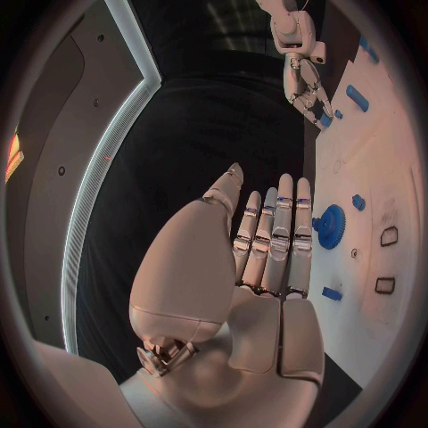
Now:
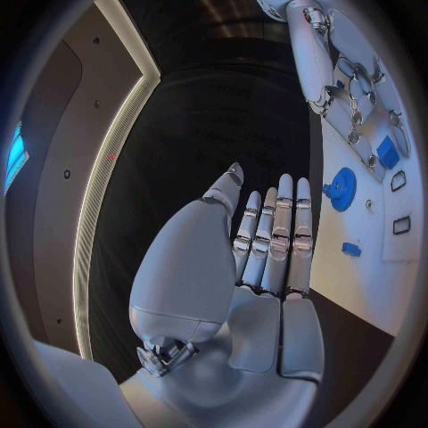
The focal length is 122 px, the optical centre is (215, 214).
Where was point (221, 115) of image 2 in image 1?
[217, 128]
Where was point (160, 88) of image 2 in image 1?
[160, 93]
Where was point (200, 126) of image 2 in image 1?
[196, 136]
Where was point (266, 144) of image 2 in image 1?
[260, 161]
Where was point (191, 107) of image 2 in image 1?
[188, 116]
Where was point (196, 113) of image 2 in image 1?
[193, 123]
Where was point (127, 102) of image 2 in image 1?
[127, 104]
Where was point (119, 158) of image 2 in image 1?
[114, 159]
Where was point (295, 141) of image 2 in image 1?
[289, 160]
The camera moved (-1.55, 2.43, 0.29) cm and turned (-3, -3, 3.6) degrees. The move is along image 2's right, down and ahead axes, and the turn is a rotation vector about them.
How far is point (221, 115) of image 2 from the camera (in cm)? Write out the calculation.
In image 1: (217, 128)
Lens distortion: too large to triangulate
Depth by eye ~ 68.1 cm
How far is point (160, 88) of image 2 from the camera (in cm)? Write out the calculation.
In image 1: (160, 93)
Lens distortion: too large to triangulate
Depth by eye ~ 100.7 cm
